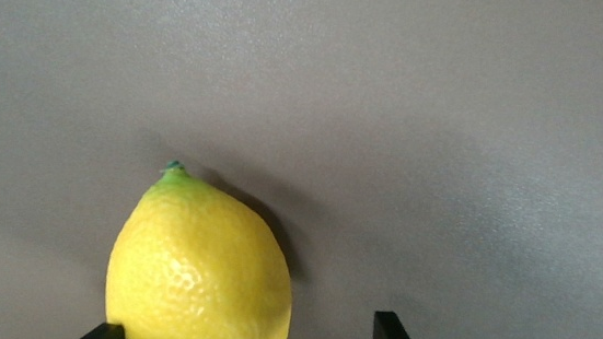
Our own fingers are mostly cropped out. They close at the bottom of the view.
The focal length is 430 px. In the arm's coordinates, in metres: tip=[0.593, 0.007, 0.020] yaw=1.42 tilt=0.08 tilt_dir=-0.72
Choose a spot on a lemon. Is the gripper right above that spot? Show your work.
Lemon: pixel (198, 292)
Where the gripper would land: (249, 331)
Offset right in the image ≈ -0.011 m
Offset up in the image ≈ 0.031 m
Image right, in the arm's axes = (cos(yaw), sin(yaw)) = (cos(1.42), sin(1.42)) = (0.150, 0.989)
Image up, in the arm's axes = (-sin(yaw), cos(yaw)) = (-0.989, 0.150)
Move = offset right × image right + offset up × image up = -0.011 × (0.150, 0.989) + 0.031 × (-0.989, 0.150) = (-0.032, -0.006) m
Goal = tip + move = (0.593, 0.007) + (-0.032, -0.006) = (0.561, 0.001) m
Length of the move = √((-0.032)² + (-0.006)²) = 0.033 m
Lined up (within 0.02 m)? 0.033 ≥ 0.02, so no
